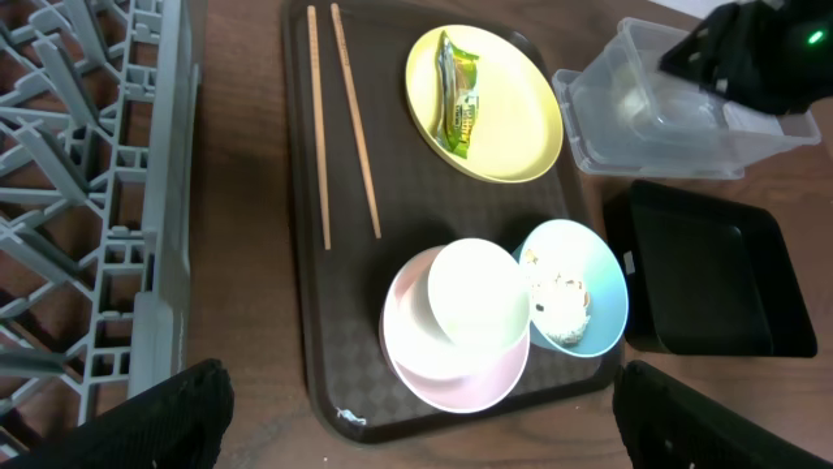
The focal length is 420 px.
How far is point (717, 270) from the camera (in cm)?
52.7
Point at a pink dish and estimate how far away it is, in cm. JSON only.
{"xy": [464, 395], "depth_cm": 30.6}
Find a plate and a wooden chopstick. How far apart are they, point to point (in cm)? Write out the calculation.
Plate: at (518, 129), depth: about 45.7 cm
Wooden chopstick: at (371, 203), depth: about 35.8 cm
Difference in the image plane: about 17.2 cm
Depth difference = 45.7 - 35.8 = 9.9 cm
Total distance = sqrt(difference in the image plane^2 + depth difference^2) = sqrt(17.2^2 + 9.9^2) = 19.8 cm
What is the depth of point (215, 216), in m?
0.31
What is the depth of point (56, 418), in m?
0.24
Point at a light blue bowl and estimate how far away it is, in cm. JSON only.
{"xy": [562, 241], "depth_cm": 40.7}
